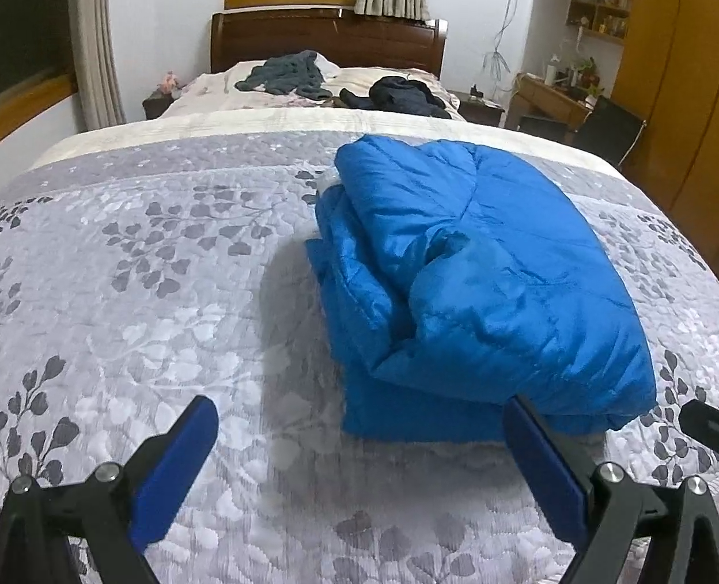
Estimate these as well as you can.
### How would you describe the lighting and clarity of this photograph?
The scene is evenly lit indoors, and the main subject is reasonably clear.

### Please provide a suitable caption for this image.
A folded, puffy blue item rests on a floral bedspread in front of a two-fingered gripper.

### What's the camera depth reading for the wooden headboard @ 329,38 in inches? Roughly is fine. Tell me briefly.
91 inches, roughly.

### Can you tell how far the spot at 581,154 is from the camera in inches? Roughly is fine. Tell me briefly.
31 inches or so.

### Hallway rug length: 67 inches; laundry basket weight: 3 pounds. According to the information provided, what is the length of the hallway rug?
The hallway rug is 67 inches long.

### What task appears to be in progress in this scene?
Folding or handling a padded item

